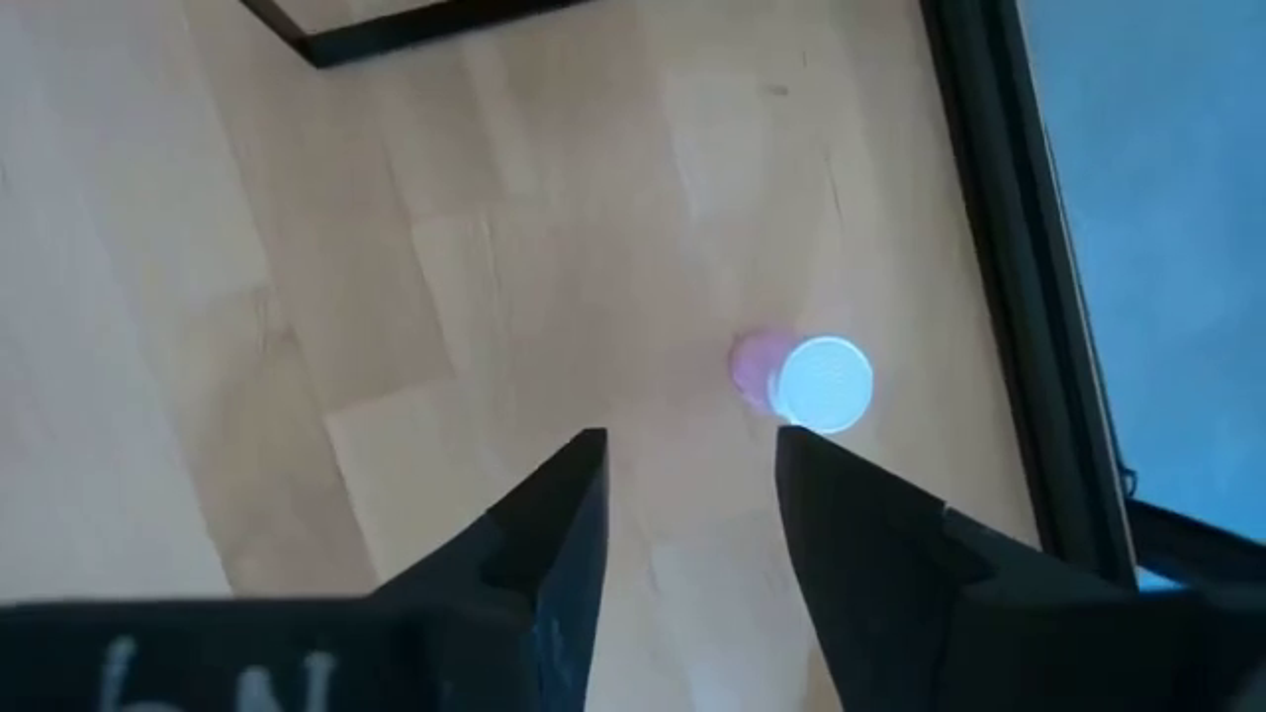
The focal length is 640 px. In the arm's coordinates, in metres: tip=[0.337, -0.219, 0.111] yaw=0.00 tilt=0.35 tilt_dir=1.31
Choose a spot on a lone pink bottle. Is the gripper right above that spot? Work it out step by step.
Lone pink bottle: at (810, 382)
Spot straight below the gripper: (628, 397)
Error right in the image ~ 0.043 m
Error up in the image ~ 0.009 m
Image right, in the arm's axes = (cos(yaw), sin(yaw)) = (cos(0.00), sin(0.00)) = (1.000, 0.000)
Image up, in the arm's axes = (-sin(yaw), cos(yaw)) = (0.000, 1.000)
Move = error right * image right + error up * image up = 0.043 * (1.000, 0.000) + 0.009 * (0.000, 1.000) = (0.043, 0.009) m
New position = tip + move = (0.337, -0.219) + (0.043, 0.009) = (0.380, -0.210) m
Length of the move = sqrt(0.043**2 + 0.009**2) = 0.044 m
Lined up (within 0.02 m)? 0.044 >= 0.02, so no
